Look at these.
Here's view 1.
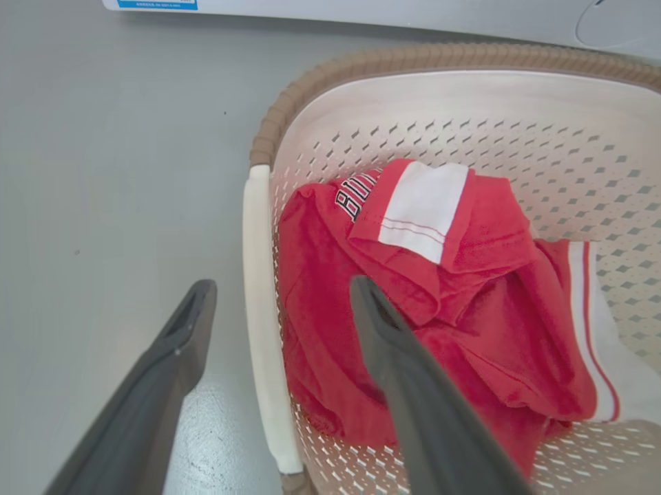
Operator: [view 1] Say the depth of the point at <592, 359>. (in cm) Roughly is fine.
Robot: about 20 cm
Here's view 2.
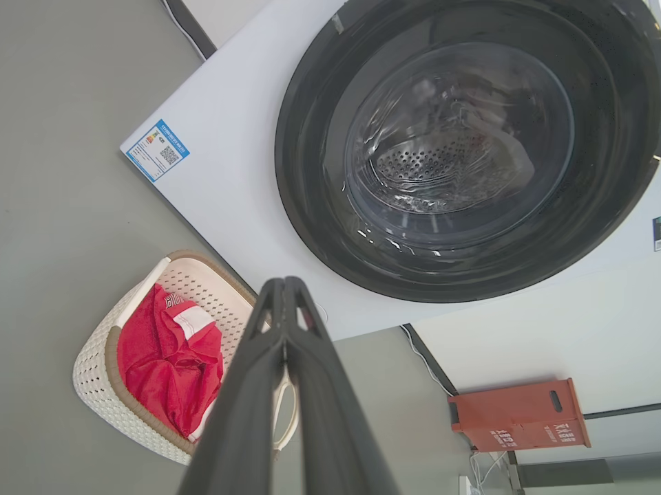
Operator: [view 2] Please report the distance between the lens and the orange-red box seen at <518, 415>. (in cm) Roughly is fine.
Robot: about 190 cm
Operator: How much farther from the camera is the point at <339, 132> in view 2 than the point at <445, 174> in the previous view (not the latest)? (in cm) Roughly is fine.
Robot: 32 cm
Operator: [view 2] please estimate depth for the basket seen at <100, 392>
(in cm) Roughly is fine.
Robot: about 35 cm
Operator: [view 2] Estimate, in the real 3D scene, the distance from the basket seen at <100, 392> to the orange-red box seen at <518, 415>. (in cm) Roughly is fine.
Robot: about 216 cm
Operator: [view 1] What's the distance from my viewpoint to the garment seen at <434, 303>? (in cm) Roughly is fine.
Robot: about 18 cm
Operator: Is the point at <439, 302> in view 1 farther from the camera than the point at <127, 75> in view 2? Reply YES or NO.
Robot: NO
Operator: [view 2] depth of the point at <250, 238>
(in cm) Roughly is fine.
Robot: about 68 cm
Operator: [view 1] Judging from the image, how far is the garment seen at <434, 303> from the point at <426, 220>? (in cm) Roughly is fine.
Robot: about 4 cm
